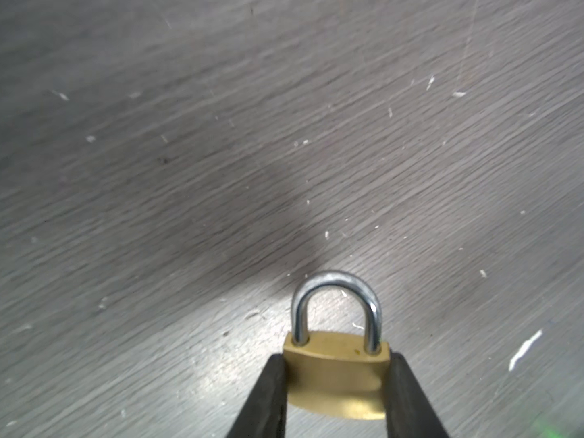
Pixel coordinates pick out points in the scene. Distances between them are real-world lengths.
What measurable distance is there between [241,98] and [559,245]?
212mm

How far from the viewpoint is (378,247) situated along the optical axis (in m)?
0.14

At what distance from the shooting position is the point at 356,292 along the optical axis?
82 mm

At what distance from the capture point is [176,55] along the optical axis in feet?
0.36

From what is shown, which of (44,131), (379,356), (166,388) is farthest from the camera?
(166,388)

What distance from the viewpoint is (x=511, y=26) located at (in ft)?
0.41

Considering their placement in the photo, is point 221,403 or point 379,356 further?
point 221,403

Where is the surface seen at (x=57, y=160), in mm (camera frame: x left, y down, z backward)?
(81, -19, -110)

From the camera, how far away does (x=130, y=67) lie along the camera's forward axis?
108 mm

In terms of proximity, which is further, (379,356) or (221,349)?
(221,349)

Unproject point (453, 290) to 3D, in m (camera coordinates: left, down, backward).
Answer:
(-0.096, 0.040, -0.147)

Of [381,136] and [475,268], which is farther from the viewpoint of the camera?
[475,268]

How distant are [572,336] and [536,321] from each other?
4.4 cm

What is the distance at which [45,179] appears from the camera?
0.11m

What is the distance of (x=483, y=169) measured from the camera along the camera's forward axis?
13.6 centimetres

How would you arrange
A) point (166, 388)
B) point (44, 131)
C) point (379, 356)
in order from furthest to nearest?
point (166, 388)
point (44, 131)
point (379, 356)

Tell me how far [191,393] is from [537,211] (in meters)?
0.21

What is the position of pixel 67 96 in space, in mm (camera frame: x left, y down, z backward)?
(76, -40, -107)

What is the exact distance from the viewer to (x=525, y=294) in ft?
0.51

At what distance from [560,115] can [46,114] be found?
24.6 cm

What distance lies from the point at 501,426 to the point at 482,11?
0.25 m

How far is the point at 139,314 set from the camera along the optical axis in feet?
0.41

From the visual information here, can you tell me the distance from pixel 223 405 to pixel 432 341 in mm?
117
